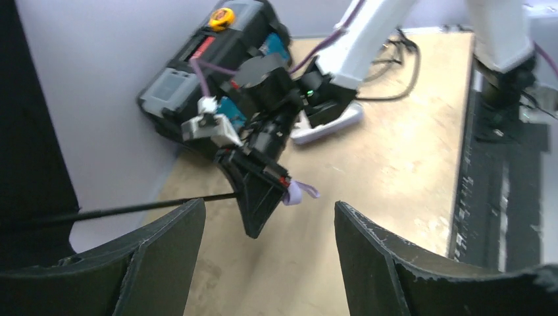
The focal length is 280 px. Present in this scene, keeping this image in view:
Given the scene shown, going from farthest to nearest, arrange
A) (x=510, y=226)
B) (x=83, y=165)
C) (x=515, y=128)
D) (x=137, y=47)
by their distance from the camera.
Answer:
(x=137, y=47) > (x=83, y=165) > (x=515, y=128) > (x=510, y=226)

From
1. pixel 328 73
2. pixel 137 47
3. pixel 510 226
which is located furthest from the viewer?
pixel 137 47

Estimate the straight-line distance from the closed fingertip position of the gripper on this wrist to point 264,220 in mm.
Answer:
263

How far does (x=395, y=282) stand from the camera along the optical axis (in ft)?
0.229

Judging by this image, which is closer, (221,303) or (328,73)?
(328,73)

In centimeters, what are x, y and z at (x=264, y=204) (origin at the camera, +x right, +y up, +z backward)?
(-2.5, -6.4, -40.1)

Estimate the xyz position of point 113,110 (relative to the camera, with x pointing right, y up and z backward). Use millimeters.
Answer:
(-404, 115, -672)

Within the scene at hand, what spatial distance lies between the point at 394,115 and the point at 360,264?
62.1cm

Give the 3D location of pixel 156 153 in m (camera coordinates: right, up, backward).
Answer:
(-0.354, 0.017, -0.791)

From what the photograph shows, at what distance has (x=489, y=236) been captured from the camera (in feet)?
1.550

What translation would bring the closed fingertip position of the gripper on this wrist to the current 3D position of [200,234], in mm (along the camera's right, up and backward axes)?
(-34, -13, 7)

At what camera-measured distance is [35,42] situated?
20.92 inches

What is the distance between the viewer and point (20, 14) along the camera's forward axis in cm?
51.0

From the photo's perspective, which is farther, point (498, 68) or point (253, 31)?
point (253, 31)

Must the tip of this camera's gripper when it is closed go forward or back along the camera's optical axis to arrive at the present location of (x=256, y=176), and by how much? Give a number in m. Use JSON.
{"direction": "forward", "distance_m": 0.240}

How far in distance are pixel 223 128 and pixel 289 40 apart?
20.05 inches

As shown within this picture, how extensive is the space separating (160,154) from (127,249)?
30.87 inches

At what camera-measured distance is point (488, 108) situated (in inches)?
22.46

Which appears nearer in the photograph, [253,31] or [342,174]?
[342,174]

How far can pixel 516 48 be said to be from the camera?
0.443 m

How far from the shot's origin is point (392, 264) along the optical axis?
0.072m

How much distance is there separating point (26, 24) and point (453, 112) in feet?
2.822

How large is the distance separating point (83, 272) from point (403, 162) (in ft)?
2.003

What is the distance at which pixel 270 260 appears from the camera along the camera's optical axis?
583 mm

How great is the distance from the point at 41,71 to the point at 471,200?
846 mm

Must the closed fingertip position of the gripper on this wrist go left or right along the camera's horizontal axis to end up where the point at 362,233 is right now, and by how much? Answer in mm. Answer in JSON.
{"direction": "right", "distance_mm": 35}

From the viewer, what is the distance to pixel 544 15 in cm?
64.7
